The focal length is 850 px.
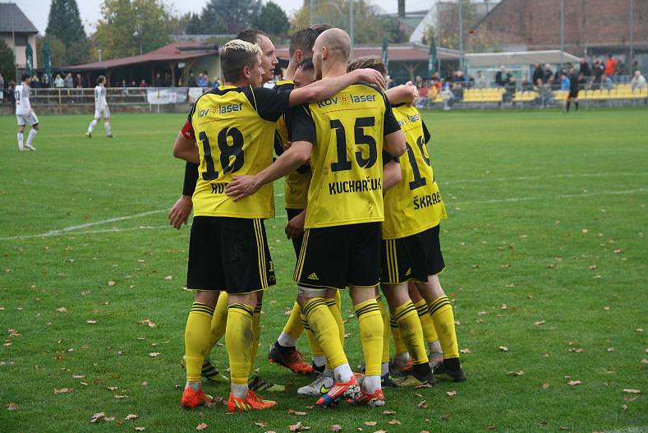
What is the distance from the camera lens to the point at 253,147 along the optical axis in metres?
5.11

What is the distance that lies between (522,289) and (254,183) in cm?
406

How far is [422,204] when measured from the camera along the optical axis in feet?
18.7

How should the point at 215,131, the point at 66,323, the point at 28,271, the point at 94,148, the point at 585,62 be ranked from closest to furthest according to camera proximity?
1. the point at 215,131
2. the point at 66,323
3. the point at 28,271
4. the point at 94,148
5. the point at 585,62

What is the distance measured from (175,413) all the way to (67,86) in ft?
185

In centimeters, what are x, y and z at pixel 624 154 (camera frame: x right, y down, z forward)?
(721, -148, 2051)

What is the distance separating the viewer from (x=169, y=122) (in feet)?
131

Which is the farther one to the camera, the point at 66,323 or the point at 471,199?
the point at 471,199

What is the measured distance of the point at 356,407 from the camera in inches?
203

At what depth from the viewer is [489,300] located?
7.82 metres

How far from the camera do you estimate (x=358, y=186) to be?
5141mm

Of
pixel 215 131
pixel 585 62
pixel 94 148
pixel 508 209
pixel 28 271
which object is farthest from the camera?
pixel 585 62

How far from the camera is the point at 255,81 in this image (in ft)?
17.0

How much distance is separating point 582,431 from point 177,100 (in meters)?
50.9

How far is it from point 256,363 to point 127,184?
36.3 ft

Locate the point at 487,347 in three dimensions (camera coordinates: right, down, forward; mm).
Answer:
(1228, 981, 6424)

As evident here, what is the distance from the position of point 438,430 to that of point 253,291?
4.42ft

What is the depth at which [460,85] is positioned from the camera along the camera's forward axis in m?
53.0

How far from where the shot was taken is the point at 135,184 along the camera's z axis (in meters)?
16.7

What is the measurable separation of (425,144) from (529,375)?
5.62 ft

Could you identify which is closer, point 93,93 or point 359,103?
point 359,103

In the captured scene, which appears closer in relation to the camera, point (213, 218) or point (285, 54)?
point (213, 218)

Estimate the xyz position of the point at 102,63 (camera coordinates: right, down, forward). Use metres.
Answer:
(-18.83, -12.97, 72.53)
